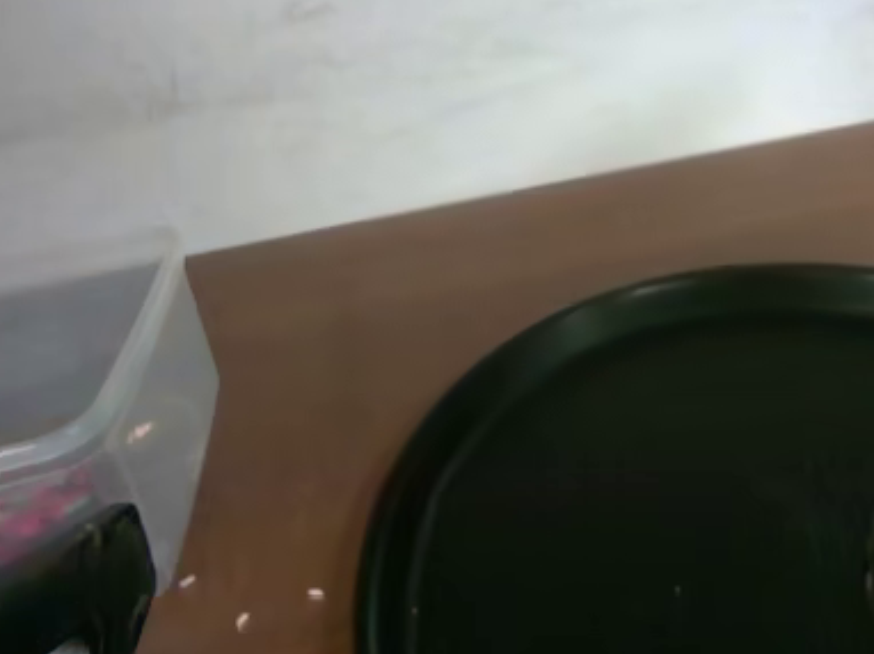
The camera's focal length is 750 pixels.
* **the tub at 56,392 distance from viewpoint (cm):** 43.3
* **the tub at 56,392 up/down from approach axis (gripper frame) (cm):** down 17.8
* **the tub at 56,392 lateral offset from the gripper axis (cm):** left 27.0
